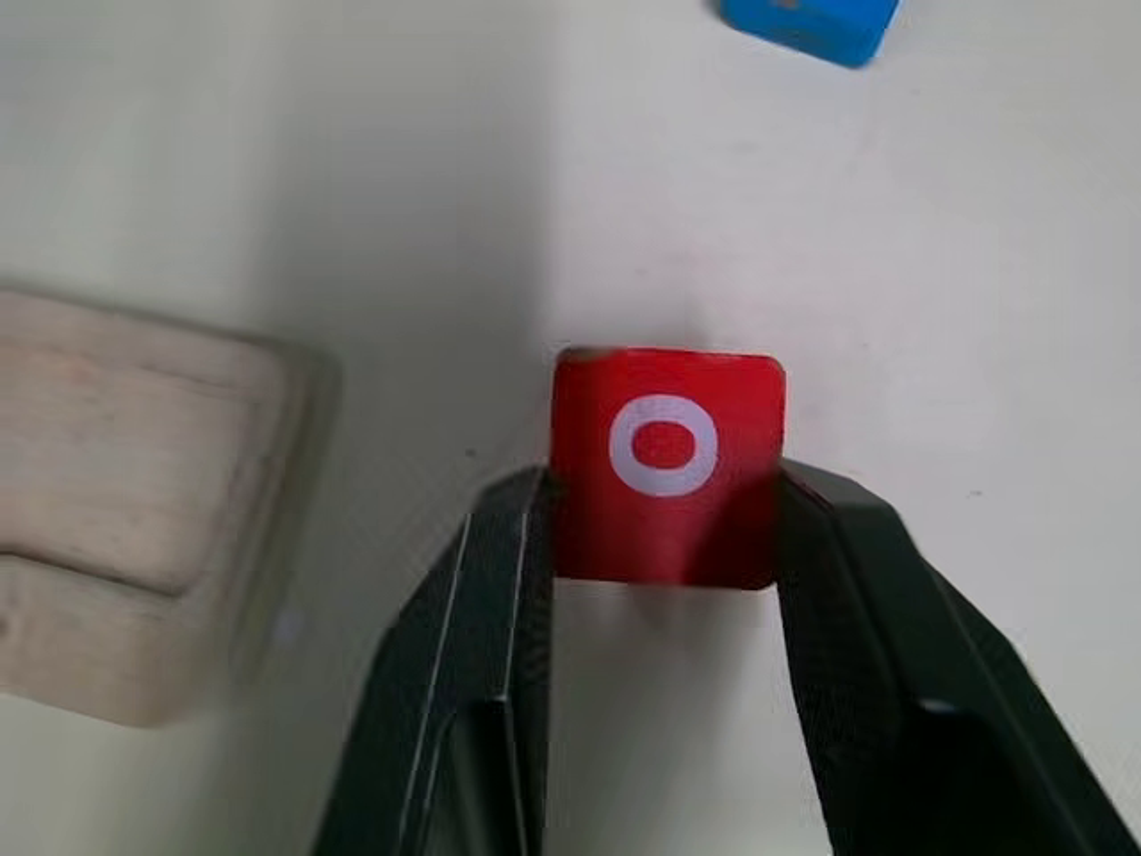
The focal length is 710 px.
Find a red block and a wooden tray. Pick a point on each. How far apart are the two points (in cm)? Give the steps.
Red block: at (667, 437), depth ≈ 9.3 cm
Wooden tray: at (148, 432), depth ≈ 13.2 cm
Gap across the image ≈ 9.2 cm
Depth gap = 13.2 - 9.3 = 3.9 cm
Total distance = sqrt(gap across the image^2 + depth gap^2) = sqrt(9.2^2 + 3.9^2) = 10.0 cm
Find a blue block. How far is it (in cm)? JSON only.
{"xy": [838, 31], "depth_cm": 13.9}
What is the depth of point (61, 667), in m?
0.12
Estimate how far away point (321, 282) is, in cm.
14.2
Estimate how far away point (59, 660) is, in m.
0.12
